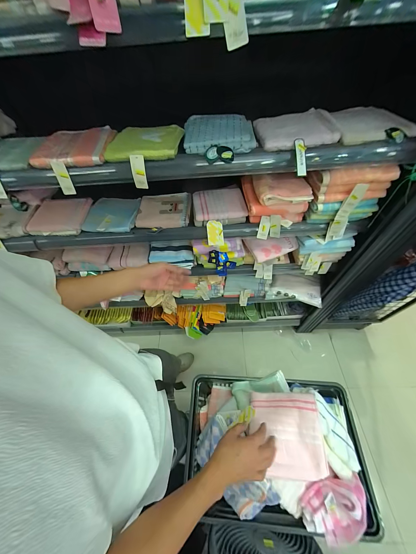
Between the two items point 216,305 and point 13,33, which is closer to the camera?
point 13,33

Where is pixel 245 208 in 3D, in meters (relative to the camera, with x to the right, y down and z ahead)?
(0.129, -0.235, 0.686)

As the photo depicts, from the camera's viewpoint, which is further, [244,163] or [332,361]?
[332,361]

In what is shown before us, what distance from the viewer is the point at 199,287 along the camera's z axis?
109.8 centimetres

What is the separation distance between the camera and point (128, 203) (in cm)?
79.6

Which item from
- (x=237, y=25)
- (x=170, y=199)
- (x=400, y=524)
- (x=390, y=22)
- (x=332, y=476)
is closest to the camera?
(x=237, y=25)

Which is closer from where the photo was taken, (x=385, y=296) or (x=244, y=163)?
(x=244, y=163)

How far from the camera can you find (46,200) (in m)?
0.794

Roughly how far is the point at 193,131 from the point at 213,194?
0.748 ft

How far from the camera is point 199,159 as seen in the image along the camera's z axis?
1.690 feet

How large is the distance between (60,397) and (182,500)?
0.296m

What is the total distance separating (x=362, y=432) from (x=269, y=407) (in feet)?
3.691

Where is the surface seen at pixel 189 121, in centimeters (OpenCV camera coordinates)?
(-5.2, -44.6, 57.3)

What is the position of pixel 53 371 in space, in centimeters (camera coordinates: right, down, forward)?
(-17.7, 10.8, 22.9)

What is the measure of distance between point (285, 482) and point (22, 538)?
551 millimetres

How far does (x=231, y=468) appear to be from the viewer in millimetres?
391

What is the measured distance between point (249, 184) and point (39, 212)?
0.811 m

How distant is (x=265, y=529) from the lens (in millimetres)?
485

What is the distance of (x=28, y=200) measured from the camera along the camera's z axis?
790mm

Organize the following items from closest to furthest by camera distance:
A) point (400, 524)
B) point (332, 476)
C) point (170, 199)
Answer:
point (332, 476) < point (170, 199) < point (400, 524)

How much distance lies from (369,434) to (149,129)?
1.842m

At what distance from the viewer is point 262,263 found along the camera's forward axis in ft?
2.919

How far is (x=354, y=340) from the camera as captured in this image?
1.434m
